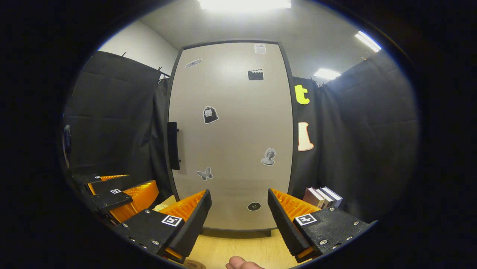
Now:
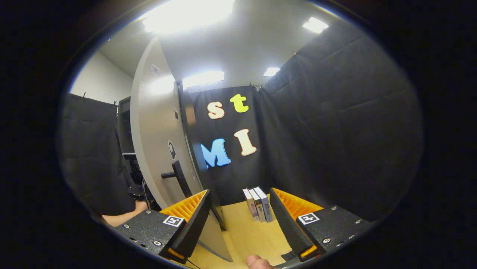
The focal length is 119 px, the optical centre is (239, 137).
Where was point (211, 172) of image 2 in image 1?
hidden
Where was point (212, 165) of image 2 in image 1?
hidden
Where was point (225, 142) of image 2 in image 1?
hidden
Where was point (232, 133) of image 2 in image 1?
hidden
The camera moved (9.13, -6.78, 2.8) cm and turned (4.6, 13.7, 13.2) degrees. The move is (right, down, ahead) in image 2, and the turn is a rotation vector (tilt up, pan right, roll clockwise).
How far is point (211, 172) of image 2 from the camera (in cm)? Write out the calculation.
Same point in image 1: hidden, so can't triangulate
Estimated depth: about 100.2 cm
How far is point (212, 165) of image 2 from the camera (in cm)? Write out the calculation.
Same point in image 1: hidden, so can't triangulate
Estimated depth: about 102.8 cm
